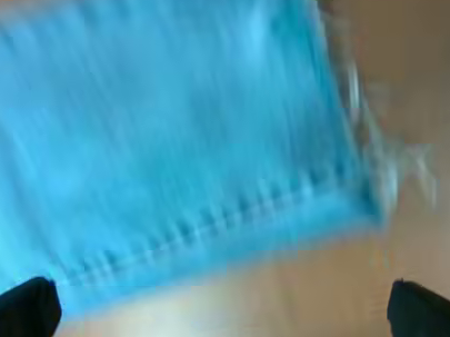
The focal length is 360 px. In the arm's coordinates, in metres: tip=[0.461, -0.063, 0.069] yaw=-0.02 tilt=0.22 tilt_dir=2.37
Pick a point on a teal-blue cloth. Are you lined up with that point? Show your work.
Teal-blue cloth: at (113, 149)
Spot straight below the gripper: (250, 194)
Offset right in the picture ≈ -0.067 m
Offset up in the picture ≈ 0.019 m
Picture right, in the arm's axes = (cos(yaw), sin(yaw)) = (cos(-0.02), sin(-0.02)) = (1.000, -0.020)
Picture up, in the arm's axes = (-sin(yaw), cos(yaw)) = (0.020, 1.000)
Move = offset right × picture right + offset up × picture up = -0.067 × (1.000, -0.020) + 0.019 × (0.020, 1.000) = (-0.067, 0.020) m
Goal = tip + move = (0.461, -0.063) + (-0.067, 0.020) = (0.394, -0.043) m
Distance to move = √((-0.067)² + 0.020²) = 0.070 m
Lined up (within 0.02 m)? 0.070 ≥ 0.02, so no
